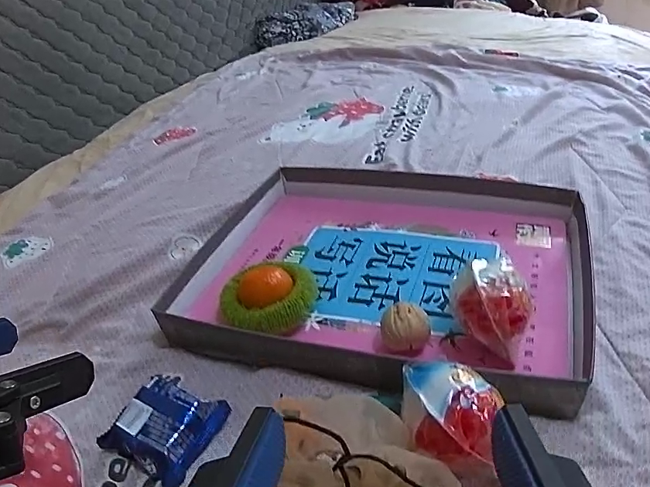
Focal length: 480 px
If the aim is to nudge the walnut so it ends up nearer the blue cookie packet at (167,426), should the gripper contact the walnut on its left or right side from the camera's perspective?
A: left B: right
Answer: B
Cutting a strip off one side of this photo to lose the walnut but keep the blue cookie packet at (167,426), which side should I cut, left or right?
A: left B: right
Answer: B
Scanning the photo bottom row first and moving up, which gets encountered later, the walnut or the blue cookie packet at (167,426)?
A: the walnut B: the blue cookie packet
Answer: A
